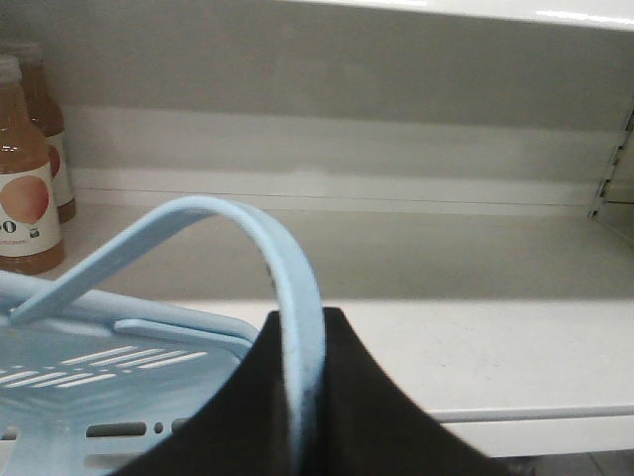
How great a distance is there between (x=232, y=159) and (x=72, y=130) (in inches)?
7.52

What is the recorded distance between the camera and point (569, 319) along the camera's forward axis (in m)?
0.49

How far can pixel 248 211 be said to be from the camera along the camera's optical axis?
0.12 m

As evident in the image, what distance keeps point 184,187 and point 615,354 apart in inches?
19.96

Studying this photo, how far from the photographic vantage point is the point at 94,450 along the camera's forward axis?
0.31m

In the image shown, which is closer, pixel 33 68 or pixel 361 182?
pixel 33 68

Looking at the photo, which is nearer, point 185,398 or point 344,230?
point 185,398

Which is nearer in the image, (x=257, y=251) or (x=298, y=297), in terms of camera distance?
(x=298, y=297)

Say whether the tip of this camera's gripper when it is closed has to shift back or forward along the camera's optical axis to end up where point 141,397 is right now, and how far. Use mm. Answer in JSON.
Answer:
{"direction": "forward", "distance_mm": 185}

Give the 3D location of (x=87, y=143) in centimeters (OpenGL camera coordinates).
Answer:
(-26.5, 8.6, -60.0)

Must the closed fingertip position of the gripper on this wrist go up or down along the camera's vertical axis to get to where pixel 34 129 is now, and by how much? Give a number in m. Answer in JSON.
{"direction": "up", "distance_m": 0.108}

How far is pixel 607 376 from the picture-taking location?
0.42 metres

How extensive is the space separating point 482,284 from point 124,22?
48.4 cm

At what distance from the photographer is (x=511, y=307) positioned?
0.50 m

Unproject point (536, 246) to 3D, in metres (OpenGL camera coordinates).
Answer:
(0.296, -0.042, -0.626)

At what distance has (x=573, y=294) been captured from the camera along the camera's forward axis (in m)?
0.53

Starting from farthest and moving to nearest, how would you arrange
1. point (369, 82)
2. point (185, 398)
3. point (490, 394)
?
point (369, 82), point (490, 394), point (185, 398)

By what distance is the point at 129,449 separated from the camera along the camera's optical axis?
308 millimetres

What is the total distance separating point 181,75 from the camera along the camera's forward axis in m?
0.57

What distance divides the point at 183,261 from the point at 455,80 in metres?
0.39

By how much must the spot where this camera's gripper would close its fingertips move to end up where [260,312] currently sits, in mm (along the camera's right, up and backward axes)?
(-41, -60, -323)

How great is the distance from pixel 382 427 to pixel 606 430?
0.41m

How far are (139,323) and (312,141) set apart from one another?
447 millimetres

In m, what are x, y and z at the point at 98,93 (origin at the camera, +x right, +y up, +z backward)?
(-0.240, 0.140, -0.573)

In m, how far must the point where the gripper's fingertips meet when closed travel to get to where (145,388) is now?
0.21

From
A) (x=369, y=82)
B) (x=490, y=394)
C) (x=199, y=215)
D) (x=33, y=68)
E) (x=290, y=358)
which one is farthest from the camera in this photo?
(x=369, y=82)

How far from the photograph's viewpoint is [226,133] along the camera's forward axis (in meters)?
0.61
